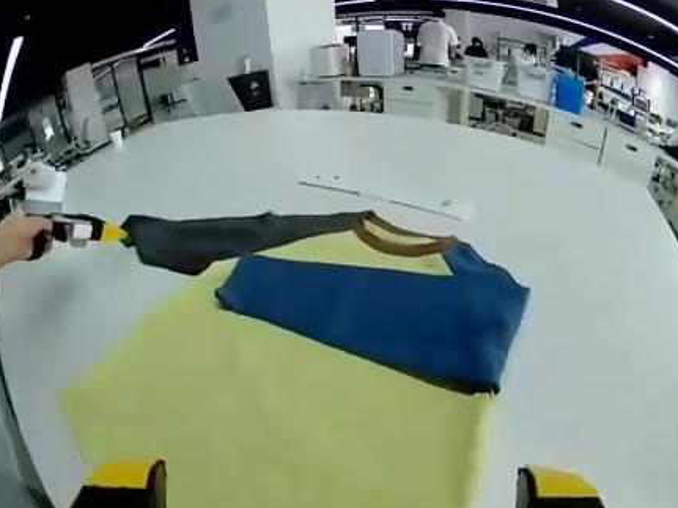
| the spot at pixel (178, 145) depth | 102 centimeters |
| the spot at pixel (178, 145) distance from the spot at pixel (90, 95) | 557 centimeters |
| the spot at pixel (243, 206) ↔ the spot at pixel (88, 400) distance | 37 centimeters |
| the spot at pixel (88, 400) distance from viewpoint | 23 centimeters |
